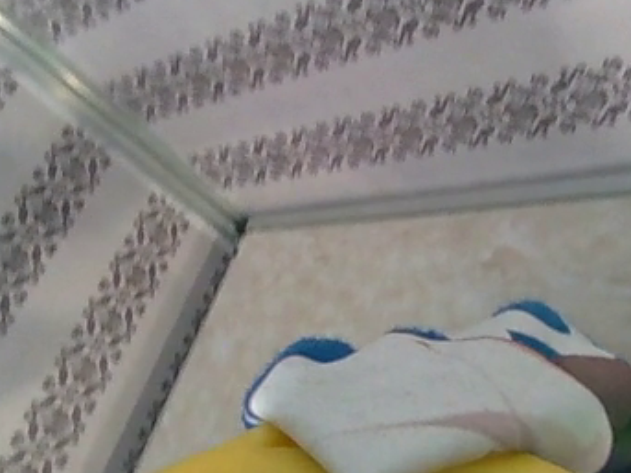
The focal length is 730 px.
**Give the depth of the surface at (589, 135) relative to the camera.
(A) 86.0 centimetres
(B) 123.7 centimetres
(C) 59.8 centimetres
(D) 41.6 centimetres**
C

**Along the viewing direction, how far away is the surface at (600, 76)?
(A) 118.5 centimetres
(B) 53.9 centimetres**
B

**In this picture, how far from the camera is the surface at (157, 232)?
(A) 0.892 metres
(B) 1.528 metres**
A

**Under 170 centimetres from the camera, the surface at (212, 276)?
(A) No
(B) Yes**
B

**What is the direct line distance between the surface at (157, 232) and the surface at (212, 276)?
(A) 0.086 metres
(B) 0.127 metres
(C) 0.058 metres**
A

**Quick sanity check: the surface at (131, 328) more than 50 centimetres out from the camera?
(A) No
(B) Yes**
B

